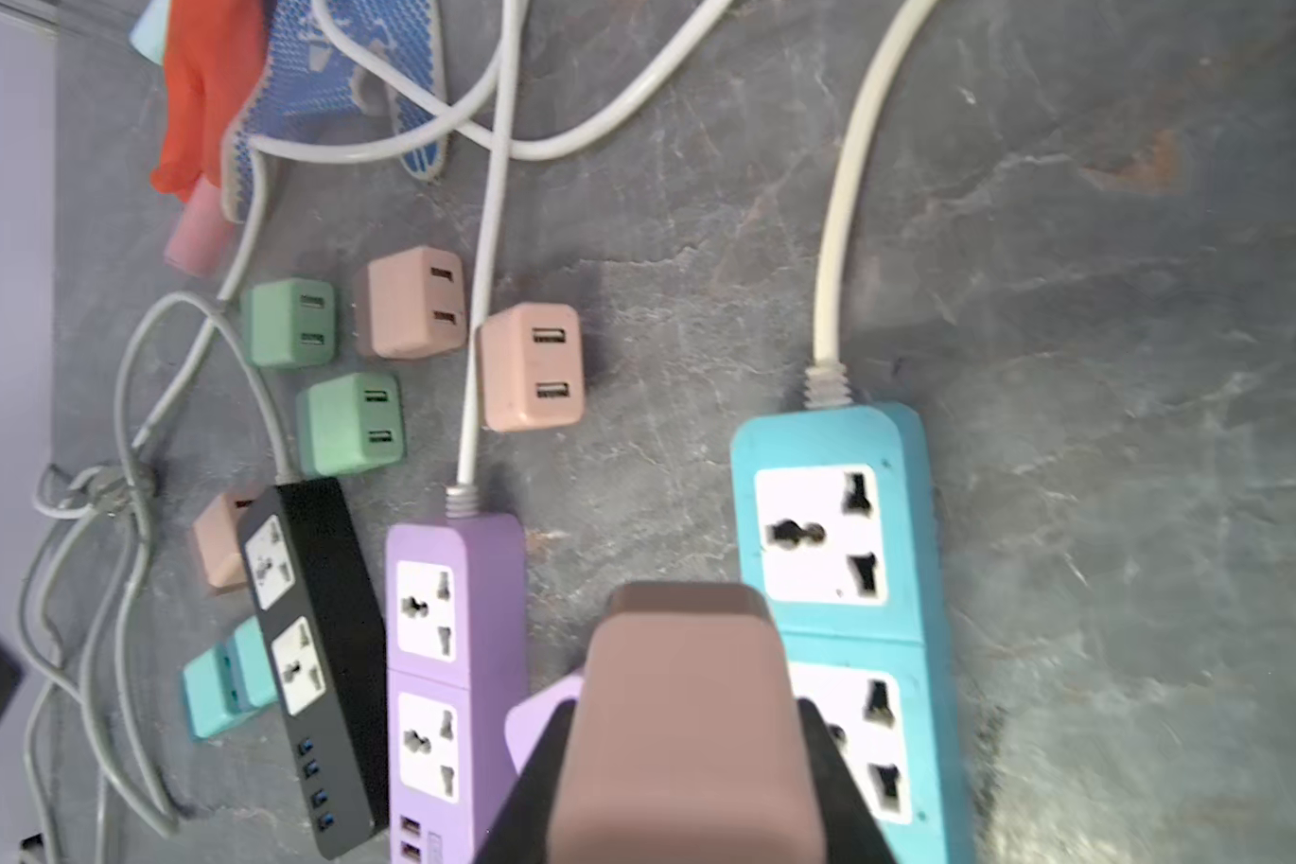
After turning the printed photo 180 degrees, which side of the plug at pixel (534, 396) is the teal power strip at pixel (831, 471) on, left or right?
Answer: left
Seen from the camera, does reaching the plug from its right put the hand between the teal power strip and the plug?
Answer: yes
